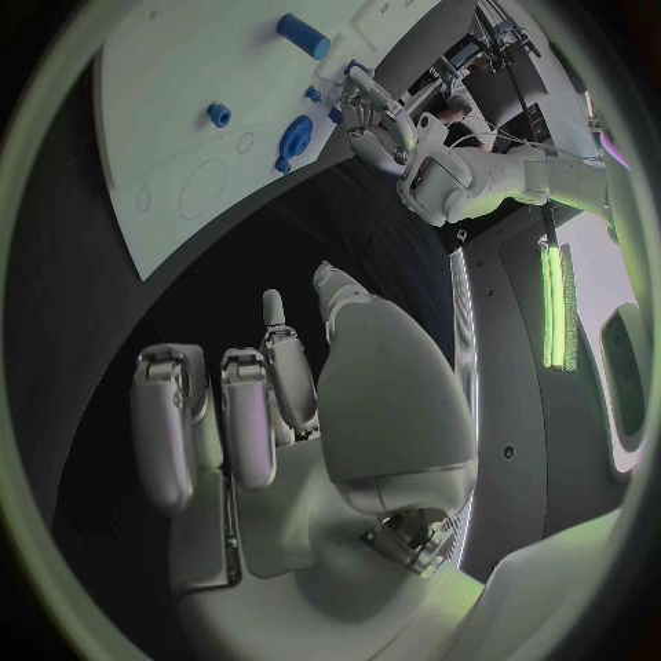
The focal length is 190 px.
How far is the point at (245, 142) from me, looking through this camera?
Close to 15.4 centimetres.
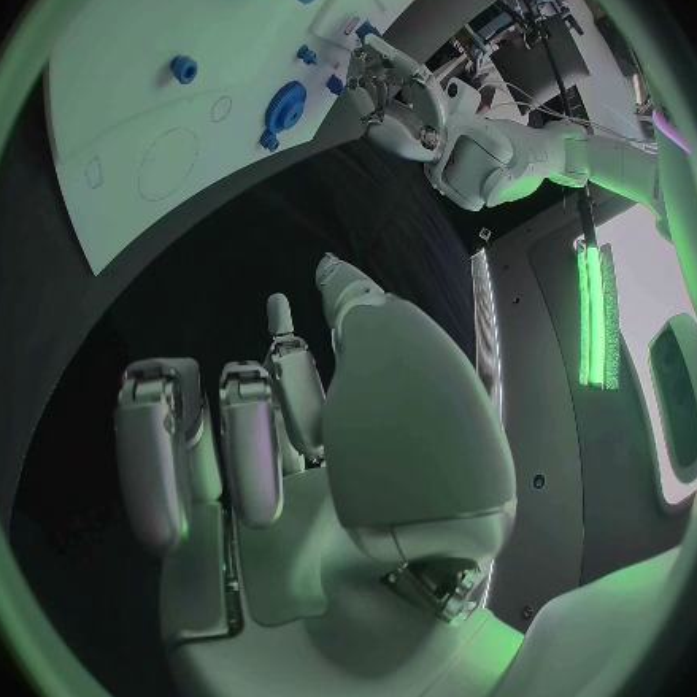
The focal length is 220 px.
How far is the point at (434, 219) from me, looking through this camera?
Close to 188.9 centimetres.
